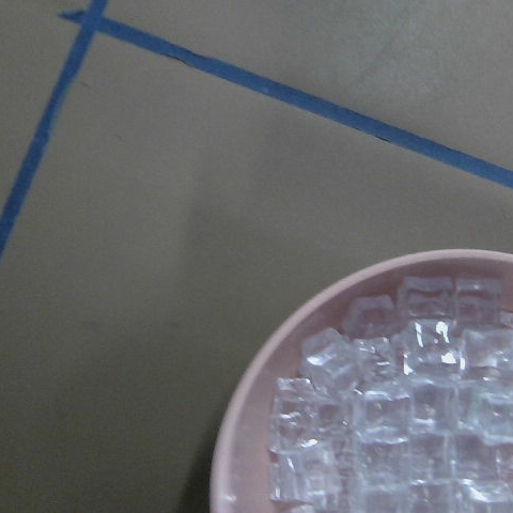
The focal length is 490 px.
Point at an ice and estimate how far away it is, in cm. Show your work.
Pixel: (426, 298)
Opposite edges: (397, 297), (452, 297)
Size in pixels = 452 - 397 = 55 px
Real size ≈ 2.7 cm
Depth = focal length × real size / size in pixels = 490 × 2.7 / 55 = 24.1 cm
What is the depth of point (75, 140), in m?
0.297
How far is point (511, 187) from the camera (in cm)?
30.4
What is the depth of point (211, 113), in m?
0.300
